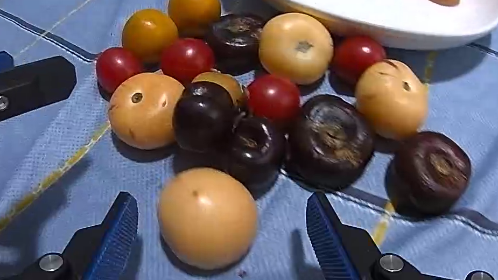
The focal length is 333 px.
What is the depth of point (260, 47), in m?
0.186
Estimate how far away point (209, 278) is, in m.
0.127
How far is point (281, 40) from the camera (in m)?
0.178
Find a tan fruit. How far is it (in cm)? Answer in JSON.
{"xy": [207, 217], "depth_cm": 11.4}
